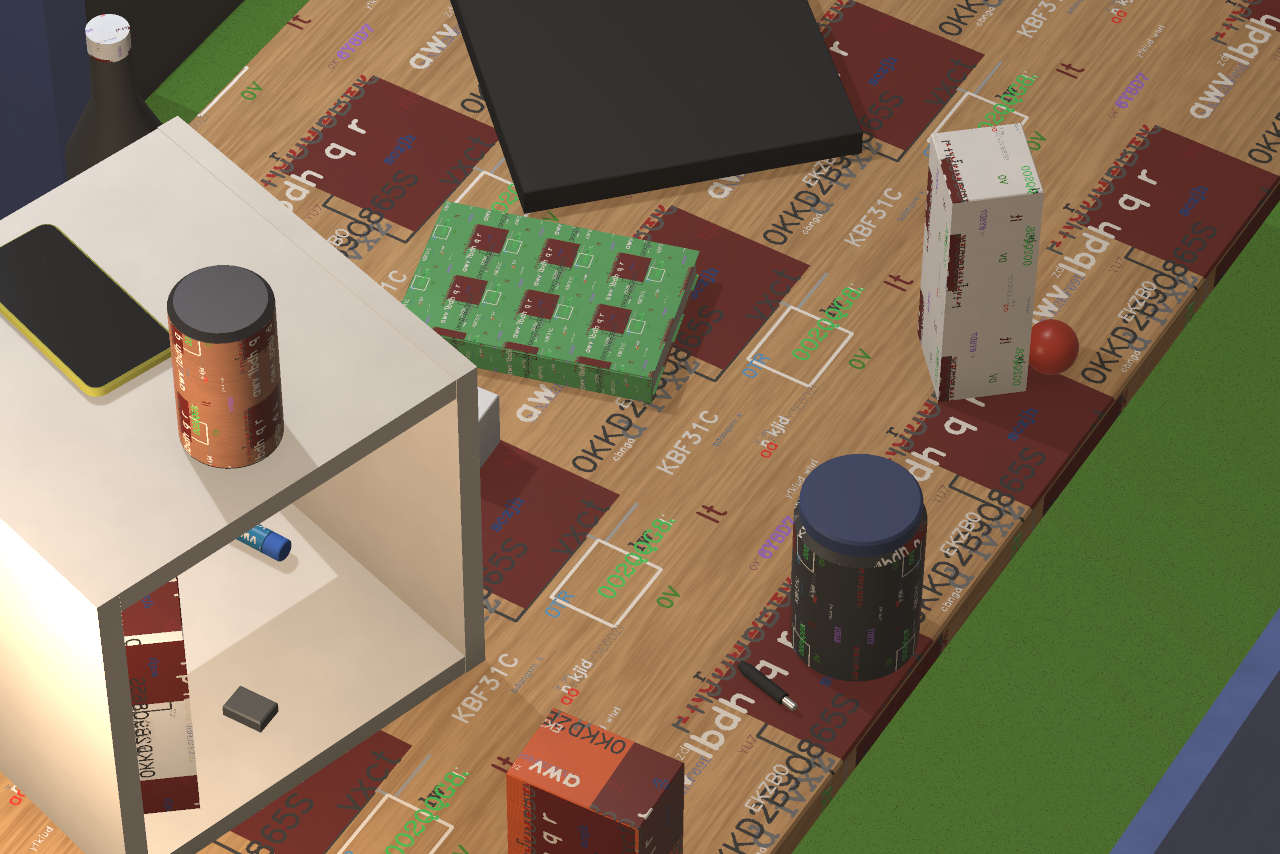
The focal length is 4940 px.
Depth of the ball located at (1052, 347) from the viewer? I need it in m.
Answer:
3.51 m.
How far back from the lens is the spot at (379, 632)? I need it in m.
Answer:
3.35 m.
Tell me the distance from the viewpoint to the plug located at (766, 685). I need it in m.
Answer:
3.33 m.
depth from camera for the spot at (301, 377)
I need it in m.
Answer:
3.13 m.
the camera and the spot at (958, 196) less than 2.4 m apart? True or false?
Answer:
False.
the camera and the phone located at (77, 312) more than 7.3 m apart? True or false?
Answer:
False.
